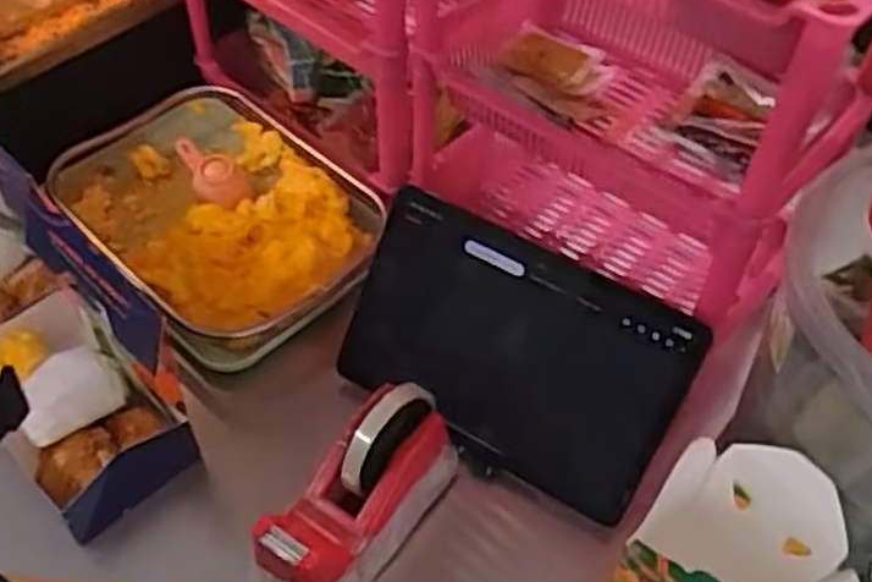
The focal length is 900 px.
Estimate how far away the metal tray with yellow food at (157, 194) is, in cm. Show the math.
Edges: (141, 114), (315, 319)
Physical size ≈ 24.9 cm
Size in pixels = sqrt((315 - 141)^2 + (319 - 114)^2) = 269 px
Distance from the camera = focal length * physical size / size in pixels = 900 * 24.9 / 269 = 83.3 cm
